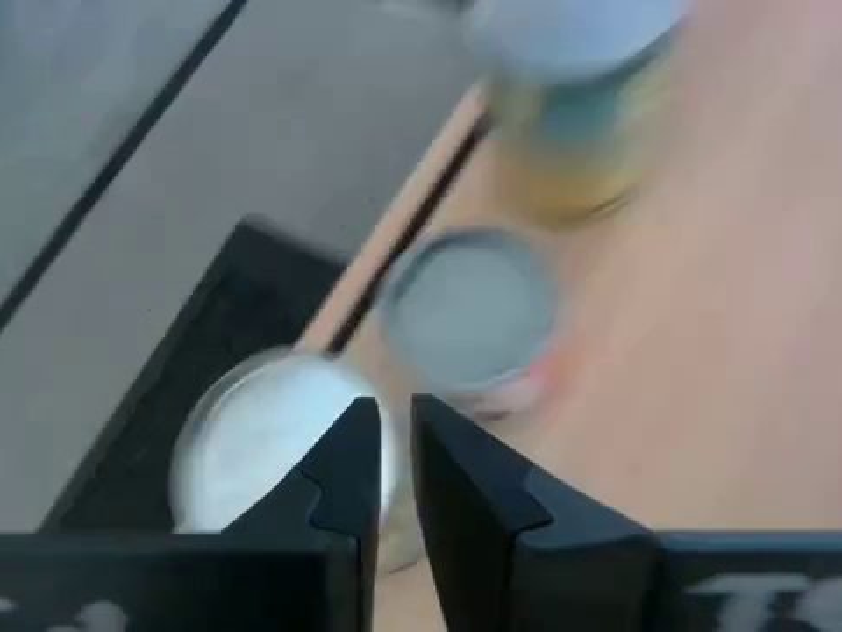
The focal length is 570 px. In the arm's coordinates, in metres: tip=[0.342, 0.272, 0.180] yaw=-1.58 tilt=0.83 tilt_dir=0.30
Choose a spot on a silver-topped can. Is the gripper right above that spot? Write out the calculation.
Silver-topped can: pixel (467, 301)
Where the gripper would land: (476, 506)
Gap right in the image: about 0.010 m
Gap up in the image: about 0.062 m
Image right, in the arm's axes = (cos(yaw), sin(yaw)) = (cos(-1.58), sin(-1.58)) = (-0.009, -1.000)
Image up, in the arm's axes = (-sin(yaw), cos(yaw)) = (1.000, -0.009)
Move = gap right * image right + gap up * image up = 0.010 * (-0.009, -1.000) + 0.062 * (1.000, -0.009) = (0.062, -0.011) m
Target = tip + move = (0.342, 0.272) + (0.062, -0.011) = (0.404, 0.261) m
Length of the move = sqrt(0.062^2 + (-0.011)^2) = 0.063 m
Lined up (within 0.02 m)? 0.063 >= 0.02, so no
